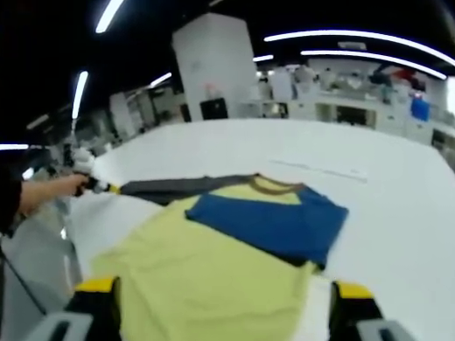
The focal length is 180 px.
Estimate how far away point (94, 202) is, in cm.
56.3
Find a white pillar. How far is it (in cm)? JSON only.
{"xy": [212, 61], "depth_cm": 244.5}
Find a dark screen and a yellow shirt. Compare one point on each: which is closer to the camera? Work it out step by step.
Dark screen: pixel (215, 107), depth ≈ 256.3 cm
Yellow shirt: pixel (213, 284), depth ≈ 23.6 cm
Comparison: 23.6 < 256.3
Closer: yellow shirt
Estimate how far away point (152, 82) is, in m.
4.534
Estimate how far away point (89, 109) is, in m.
3.824
